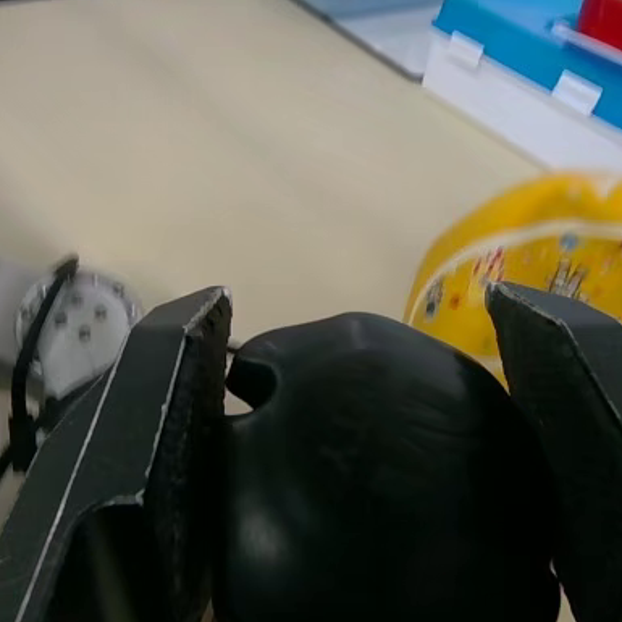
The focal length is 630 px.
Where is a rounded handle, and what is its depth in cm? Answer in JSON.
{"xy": [370, 482], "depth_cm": 6.8}
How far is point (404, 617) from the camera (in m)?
0.063
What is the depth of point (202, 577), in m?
0.073
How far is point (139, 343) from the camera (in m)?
0.075
